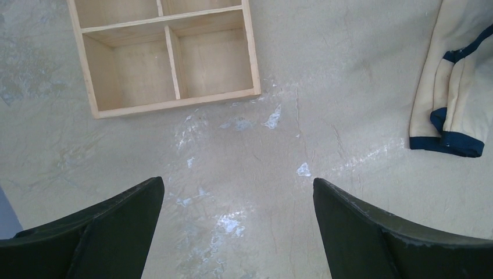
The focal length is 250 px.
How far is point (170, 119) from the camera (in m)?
0.289
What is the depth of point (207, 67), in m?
0.281
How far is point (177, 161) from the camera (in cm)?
29.5
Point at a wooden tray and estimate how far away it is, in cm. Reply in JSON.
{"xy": [139, 59], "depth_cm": 27.8}
